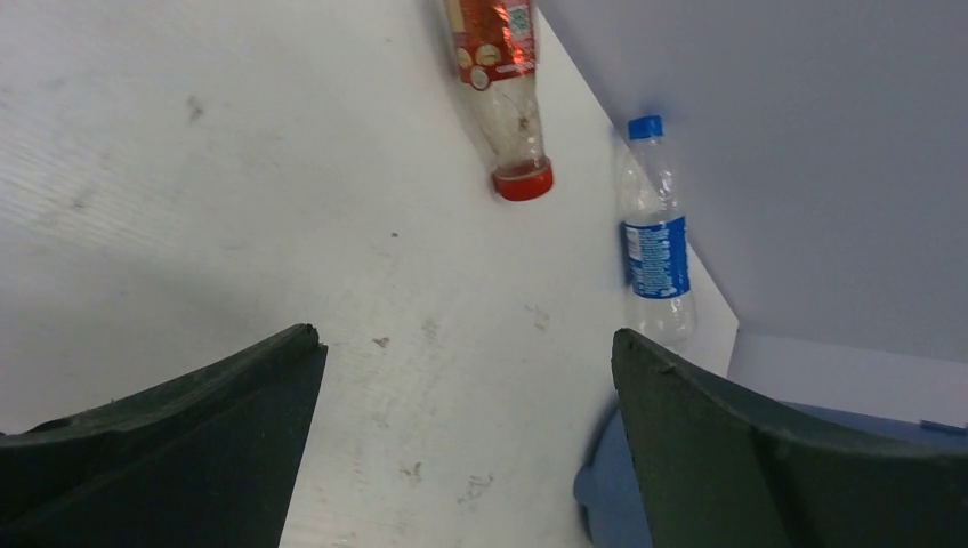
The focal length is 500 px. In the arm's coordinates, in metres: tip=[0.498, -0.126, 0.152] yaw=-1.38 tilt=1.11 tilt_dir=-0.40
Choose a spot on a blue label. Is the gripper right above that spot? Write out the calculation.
Blue label: pixel (653, 242)
Going straight down, the gripper lands at: (259, 302)
Gap right in the picture ≈ 0.345 m
Gap up in the picture ≈ 0.038 m
Picture right, in the arm's axes = (cos(yaw), sin(yaw)) = (cos(-1.38), sin(-1.38)) = (0.190, -0.982)
Picture up, in the arm's axes = (-sin(yaw), cos(yaw)) = (0.982, 0.190)
Move = gap right × picture right + gap up × picture up = 0.345 × (0.190, -0.982) + 0.038 × (0.982, 0.190) = (0.103, -0.332) m
Target = tip + move = (0.498, -0.126) + (0.103, -0.332) = (0.601, -0.458) m
Distance to move = √(0.103² + (-0.332)²) = 0.348 m
Lined up (within 0.02 m)? 0.348 ≥ 0.02, so no
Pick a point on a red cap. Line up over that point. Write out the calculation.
Red cap: pixel (518, 188)
Going straight down, the gripper lands at: (259, 302)
Gap right in the picture ≈ 0.163 m
Gap up in the picture ≈ 0.070 m
Picture right, in the arm's axes = (cos(yaw), sin(yaw)) = (cos(-1.38), sin(-1.38)) = (0.190, -0.982)
Picture up, in the arm's axes = (-sin(yaw), cos(yaw)) = (0.982, 0.190)
Move = gap right × picture right + gap up × picture up = 0.163 × (0.190, -0.982) + 0.070 × (0.982, 0.190) = (0.100, -0.147) m
Target = tip + move = (0.498, -0.126) + (0.100, -0.147) = (0.598, -0.273) m
Distance to move = √(0.100² + (-0.147)²) = 0.178 m
Lined up before the move (within 0.02 m)? 0.178 ≥ 0.02, so no
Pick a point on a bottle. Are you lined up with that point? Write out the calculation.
Bottle: pixel (660, 303)
Going straight down, the gripper lands at: (259, 302)
Gap right in the picture ≈ 0.378 m
Gap up in the picture ≈ -0.021 m
Picture right, in the arm's axes = (cos(yaw), sin(yaw)) = (cos(-1.38), sin(-1.38)) = (0.190, -0.982)
Picture up, in the arm's axes = (-sin(yaw), cos(yaw)) = (0.982, 0.190)
Move = gap right × picture right + gap up × picture up = 0.378 × (0.190, -0.982) + (-0.021) × (0.982, 0.190) = (0.051, -0.375) m
Target = tip + move = (0.498, -0.126) + (0.051, -0.375) = (0.549, -0.501) m
Distance to move = √(0.051² + (-0.375)²) = 0.378 m
Lined up (within 0.02 m)? 0.378 ≥ 0.02, so no
